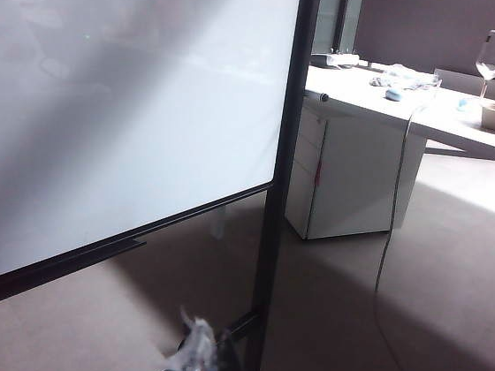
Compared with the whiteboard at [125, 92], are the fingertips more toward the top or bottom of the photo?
bottom
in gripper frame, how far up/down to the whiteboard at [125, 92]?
5.5 cm down
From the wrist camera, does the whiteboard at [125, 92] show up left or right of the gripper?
left
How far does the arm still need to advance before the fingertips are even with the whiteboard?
40.7 cm
